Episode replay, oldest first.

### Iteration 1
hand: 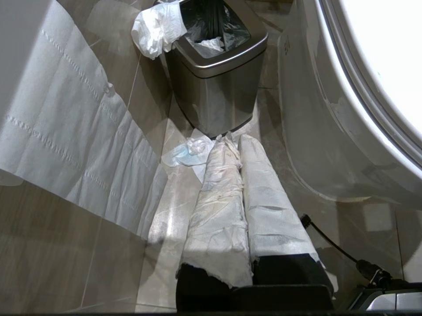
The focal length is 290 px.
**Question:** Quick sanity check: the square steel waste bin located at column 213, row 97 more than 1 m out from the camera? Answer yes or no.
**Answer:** no

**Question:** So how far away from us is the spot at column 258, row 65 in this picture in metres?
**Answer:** 0.616 m

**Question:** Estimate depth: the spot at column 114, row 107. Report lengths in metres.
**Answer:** 0.241 m

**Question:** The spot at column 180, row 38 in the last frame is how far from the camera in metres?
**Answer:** 0.561 m


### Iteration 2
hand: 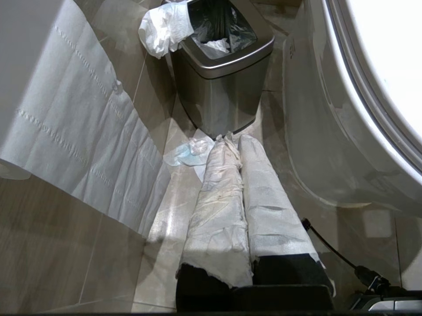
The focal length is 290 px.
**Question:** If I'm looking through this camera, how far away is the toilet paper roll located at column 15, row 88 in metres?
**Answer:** 0.137 m

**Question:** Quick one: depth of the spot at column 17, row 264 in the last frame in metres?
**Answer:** 0.274 m

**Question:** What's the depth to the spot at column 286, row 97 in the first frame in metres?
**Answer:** 0.789 m

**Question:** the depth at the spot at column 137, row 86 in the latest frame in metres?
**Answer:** 0.537 m

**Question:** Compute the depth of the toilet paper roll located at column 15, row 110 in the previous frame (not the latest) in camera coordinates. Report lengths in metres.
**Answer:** 0.140 m

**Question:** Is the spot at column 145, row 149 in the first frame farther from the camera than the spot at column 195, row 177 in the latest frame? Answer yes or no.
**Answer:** no

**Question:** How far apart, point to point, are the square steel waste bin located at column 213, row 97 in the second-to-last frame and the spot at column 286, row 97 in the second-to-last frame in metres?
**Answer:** 0.254 m

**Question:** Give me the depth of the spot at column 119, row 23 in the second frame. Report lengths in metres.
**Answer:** 0.445 m

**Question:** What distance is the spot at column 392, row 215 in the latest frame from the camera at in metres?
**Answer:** 0.687 m

